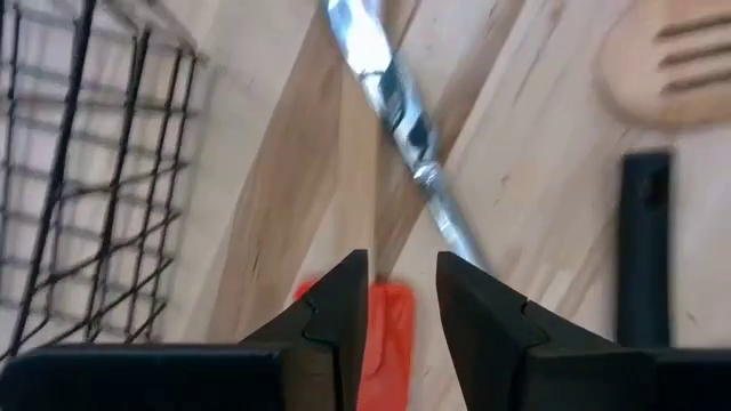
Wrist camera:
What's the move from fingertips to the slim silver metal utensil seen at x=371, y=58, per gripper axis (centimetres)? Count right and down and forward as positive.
-1, -6, 9
